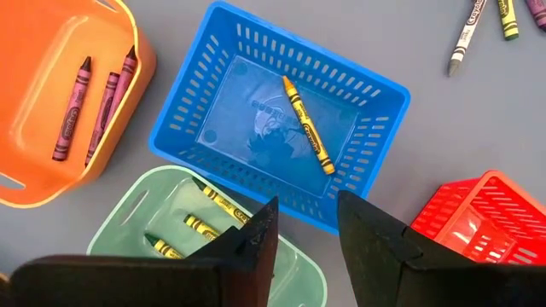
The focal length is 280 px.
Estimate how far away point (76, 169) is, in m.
0.236
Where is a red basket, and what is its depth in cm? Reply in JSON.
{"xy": [482, 217], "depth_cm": 24.9}
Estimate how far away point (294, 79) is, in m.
0.240
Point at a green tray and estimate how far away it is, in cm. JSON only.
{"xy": [164, 196], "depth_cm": 23.2}
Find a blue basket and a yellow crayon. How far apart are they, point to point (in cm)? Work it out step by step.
Blue basket: at (228, 132), depth ≈ 24.1 cm
Yellow crayon: at (317, 145), depth ≈ 23.6 cm
Difference in the image plane ≈ 7.8 cm
Depth difference = 24.1 - 23.6 = 0.5 cm
Distance = √(difference in the image plane² + depth difference²) = √(7.8² + 0.5²) = 7.8 cm
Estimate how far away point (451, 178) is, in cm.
25.1
